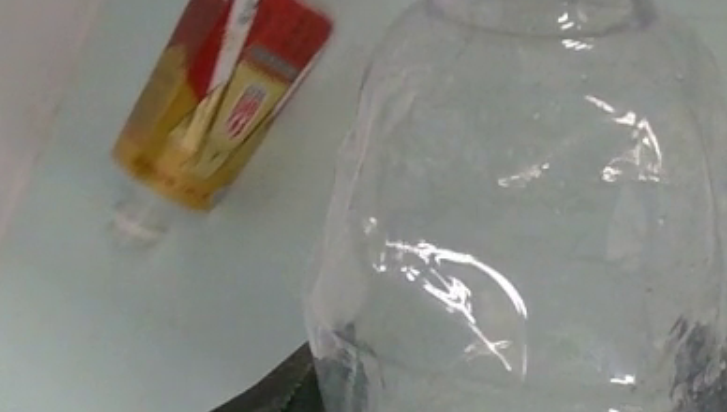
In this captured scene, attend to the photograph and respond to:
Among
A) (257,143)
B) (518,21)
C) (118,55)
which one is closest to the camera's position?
(518,21)

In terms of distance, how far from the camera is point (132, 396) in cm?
53.0

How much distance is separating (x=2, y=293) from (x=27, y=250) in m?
0.036

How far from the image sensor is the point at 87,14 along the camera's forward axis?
0.691 meters

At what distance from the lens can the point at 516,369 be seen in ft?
0.292

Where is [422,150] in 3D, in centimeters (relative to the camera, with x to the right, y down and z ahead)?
(0.7, -0.6, 8.9)

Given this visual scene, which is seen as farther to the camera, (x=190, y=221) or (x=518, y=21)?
(x=190, y=221)

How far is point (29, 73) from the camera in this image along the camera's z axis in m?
0.675

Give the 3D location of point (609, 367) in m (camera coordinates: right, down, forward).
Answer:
(0.028, 0.018, 0.088)

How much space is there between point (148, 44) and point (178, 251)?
6.78 inches

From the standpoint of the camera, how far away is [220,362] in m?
0.490

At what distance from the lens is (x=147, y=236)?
0.517 meters

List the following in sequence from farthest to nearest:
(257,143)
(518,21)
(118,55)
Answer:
(118,55)
(257,143)
(518,21)

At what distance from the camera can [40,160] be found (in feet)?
2.207

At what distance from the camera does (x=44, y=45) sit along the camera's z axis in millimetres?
676

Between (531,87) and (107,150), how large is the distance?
57.0 centimetres

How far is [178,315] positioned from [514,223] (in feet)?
1.506

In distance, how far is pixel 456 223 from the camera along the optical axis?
0.088 meters

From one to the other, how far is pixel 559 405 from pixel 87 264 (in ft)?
1.793

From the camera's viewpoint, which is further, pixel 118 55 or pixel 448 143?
pixel 118 55

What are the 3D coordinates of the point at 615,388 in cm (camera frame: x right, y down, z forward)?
(2.9, 2.1, 8.8)
